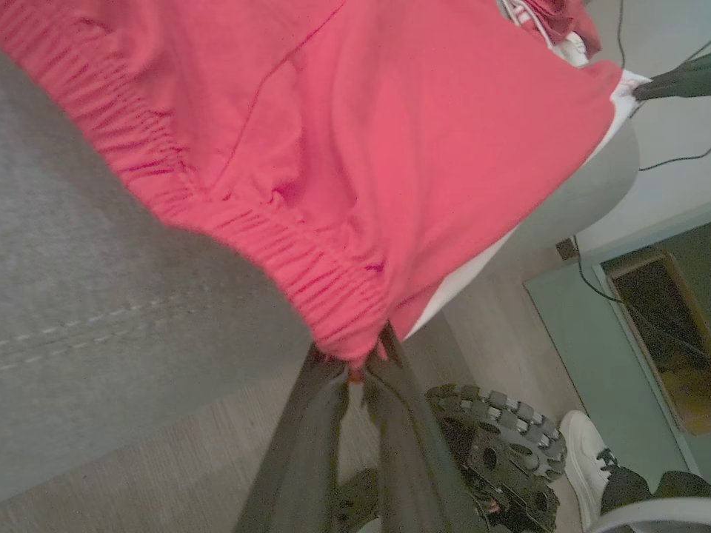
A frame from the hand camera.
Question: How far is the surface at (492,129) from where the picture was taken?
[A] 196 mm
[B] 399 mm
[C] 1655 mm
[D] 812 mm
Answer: A

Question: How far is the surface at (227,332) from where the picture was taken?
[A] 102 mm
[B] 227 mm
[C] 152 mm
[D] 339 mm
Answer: C

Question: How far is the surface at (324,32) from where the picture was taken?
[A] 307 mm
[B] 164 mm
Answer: B

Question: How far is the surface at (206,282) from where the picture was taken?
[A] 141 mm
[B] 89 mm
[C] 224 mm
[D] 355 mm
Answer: A

